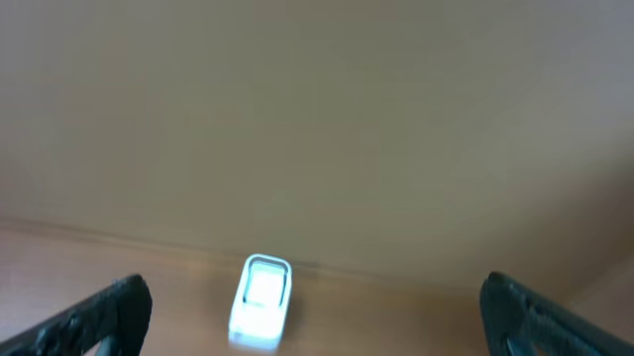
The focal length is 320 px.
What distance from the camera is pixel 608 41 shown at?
431 millimetres

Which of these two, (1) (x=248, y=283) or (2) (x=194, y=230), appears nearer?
(1) (x=248, y=283)

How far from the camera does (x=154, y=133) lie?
49.7 cm

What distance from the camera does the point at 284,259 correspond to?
69.7cm

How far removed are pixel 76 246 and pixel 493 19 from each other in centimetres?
81.0

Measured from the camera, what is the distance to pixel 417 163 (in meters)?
0.549

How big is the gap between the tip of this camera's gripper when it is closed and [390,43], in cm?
40.5

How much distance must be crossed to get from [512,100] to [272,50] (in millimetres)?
362

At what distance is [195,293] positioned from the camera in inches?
24.22

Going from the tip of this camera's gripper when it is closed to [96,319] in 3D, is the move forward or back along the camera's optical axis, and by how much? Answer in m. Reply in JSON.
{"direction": "back", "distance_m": 0.026}

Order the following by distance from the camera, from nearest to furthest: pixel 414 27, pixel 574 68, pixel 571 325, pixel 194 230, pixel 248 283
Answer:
pixel 571 325 → pixel 414 27 → pixel 574 68 → pixel 248 283 → pixel 194 230

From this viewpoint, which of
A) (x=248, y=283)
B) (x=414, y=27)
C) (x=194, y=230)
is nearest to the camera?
(x=414, y=27)

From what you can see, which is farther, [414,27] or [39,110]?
[39,110]

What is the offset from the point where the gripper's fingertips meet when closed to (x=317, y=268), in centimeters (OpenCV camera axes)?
(0.0, 16.7, 62.3)

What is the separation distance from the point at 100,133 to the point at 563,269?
0.991 meters

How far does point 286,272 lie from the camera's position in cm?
60.1

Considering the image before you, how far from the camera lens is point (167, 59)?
0.426 m

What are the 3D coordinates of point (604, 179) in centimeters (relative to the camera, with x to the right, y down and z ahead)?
(52.6, 0.2, 58.3)

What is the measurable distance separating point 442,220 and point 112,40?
0.617m

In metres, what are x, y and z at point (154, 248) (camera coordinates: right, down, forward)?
(-0.339, 0.145, 0.661)

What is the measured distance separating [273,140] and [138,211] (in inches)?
11.99

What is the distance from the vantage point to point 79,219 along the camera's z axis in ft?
1.991

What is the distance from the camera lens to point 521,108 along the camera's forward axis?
49.0cm

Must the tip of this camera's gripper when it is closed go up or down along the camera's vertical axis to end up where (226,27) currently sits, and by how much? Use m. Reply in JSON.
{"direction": "up", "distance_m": 0.226}

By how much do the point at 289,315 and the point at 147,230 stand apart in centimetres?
32.7

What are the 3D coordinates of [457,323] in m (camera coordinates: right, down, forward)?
(0.311, 0.325, 0.713)

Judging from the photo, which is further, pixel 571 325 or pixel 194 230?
pixel 194 230
